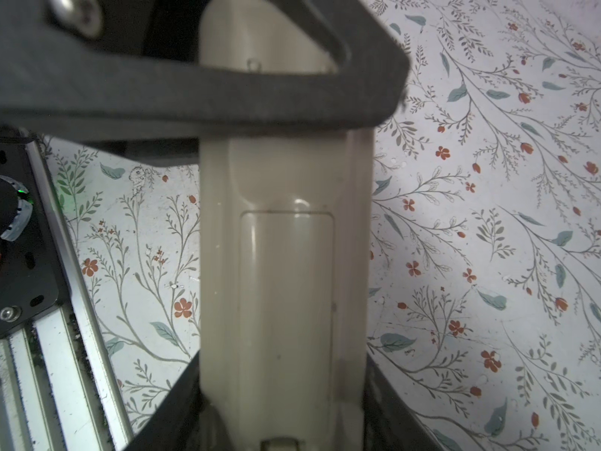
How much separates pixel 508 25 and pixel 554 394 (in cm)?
44.5

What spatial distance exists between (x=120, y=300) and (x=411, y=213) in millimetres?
288

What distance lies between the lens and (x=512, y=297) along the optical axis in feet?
0.841

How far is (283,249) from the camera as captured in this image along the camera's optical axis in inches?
2.29

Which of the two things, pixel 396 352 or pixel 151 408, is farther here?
pixel 396 352

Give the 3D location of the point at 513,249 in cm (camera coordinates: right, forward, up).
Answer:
(21.4, 27.2, -2.2)

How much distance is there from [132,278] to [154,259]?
0.076 ft

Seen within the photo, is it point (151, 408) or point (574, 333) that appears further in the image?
point (574, 333)

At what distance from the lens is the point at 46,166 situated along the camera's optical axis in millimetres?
237

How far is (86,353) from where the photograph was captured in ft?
0.659

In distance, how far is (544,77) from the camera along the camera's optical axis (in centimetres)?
35.8

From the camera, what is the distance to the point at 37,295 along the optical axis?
0.194 metres

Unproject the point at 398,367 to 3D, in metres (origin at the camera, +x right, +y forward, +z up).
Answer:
(0.082, 0.224, -0.112)

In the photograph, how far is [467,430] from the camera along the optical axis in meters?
0.217

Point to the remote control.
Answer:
[287, 273]

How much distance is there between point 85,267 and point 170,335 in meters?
0.099

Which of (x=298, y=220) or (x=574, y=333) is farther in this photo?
(x=574, y=333)

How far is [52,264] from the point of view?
203 mm
